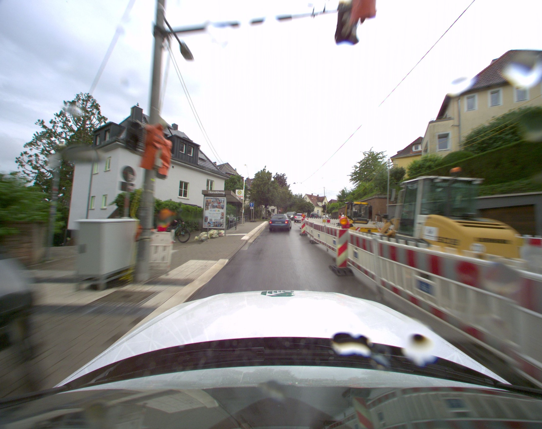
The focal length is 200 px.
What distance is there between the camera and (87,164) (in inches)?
717

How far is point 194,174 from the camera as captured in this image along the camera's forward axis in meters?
21.0

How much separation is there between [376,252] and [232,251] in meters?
5.40

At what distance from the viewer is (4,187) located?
4.86 m

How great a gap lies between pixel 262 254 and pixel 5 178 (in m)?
7.66

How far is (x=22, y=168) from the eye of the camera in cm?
3488

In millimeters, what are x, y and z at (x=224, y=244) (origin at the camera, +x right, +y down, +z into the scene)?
(-2357, 1443, 9436)

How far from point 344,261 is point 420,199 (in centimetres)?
246

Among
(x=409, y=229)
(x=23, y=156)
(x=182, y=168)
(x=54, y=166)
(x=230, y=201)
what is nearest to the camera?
(x=409, y=229)

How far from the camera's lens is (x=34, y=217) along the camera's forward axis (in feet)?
18.1

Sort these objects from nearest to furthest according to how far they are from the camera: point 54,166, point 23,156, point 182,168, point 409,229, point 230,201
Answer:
1. point 409,229
2. point 54,166
3. point 230,201
4. point 182,168
5. point 23,156

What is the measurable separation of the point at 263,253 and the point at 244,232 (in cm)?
600

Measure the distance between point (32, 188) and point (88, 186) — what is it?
1502 cm

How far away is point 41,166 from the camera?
37.0 metres

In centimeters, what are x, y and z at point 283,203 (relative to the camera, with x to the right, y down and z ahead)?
(222, -237, 5031)

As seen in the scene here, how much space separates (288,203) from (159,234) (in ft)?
159

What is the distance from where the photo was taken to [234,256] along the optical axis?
7.41 metres

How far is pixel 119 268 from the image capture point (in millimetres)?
4244

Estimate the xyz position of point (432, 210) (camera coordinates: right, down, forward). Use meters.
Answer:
(3.84, -0.08, 4.95)

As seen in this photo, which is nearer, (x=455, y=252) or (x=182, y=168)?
(x=455, y=252)

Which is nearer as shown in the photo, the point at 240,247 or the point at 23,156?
the point at 240,247

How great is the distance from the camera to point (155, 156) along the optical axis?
14.2 ft

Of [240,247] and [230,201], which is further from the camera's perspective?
[230,201]
